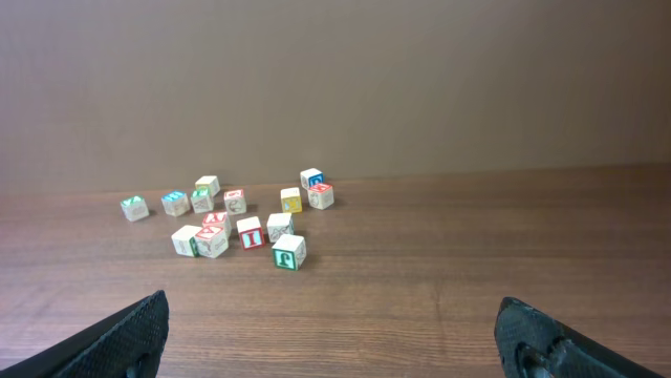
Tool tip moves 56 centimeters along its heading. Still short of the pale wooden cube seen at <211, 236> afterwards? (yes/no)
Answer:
No
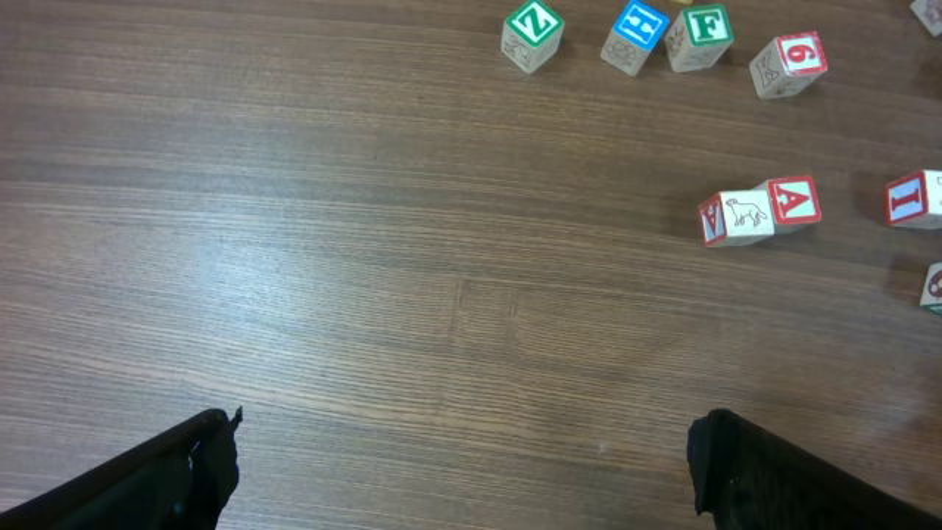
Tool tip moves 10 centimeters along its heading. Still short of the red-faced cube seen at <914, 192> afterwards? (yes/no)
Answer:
Yes
